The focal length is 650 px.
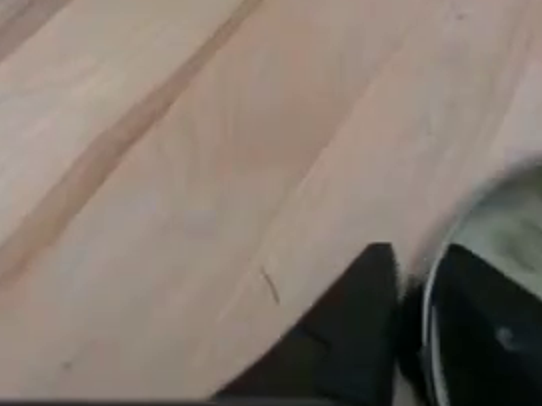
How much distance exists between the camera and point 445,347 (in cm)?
9.4

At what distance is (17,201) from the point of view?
182mm

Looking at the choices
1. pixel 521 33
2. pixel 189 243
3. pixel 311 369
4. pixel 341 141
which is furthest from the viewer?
pixel 521 33

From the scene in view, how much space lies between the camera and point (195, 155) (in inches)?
7.72

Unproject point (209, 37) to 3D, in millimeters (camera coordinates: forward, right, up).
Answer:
(214, -20, 55)

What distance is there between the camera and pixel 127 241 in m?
0.18

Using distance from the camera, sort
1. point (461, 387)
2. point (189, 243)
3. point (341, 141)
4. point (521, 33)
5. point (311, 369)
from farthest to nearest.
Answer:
point (521, 33)
point (341, 141)
point (189, 243)
point (461, 387)
point (311, 369)

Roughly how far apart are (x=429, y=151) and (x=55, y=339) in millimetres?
124

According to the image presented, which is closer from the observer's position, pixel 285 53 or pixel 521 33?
pixel 285 53

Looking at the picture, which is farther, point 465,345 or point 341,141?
point 341,141

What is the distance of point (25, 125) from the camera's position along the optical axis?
191 millimetres

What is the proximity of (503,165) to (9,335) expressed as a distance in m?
0.16

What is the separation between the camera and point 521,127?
0.22 metres

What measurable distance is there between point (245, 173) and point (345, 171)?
0.03 m

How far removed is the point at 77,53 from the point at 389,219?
10.8 cm

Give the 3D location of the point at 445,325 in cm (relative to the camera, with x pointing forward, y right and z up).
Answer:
(9.3, 2.6, -1.8)

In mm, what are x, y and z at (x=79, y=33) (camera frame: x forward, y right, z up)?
(207, -59, 53)

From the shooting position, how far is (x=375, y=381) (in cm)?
6.4

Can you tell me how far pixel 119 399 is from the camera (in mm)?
170

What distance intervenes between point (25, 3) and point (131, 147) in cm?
6.0

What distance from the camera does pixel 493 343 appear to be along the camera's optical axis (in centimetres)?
7.2

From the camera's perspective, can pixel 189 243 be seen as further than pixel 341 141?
No

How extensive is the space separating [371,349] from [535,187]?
7.3 centimetres
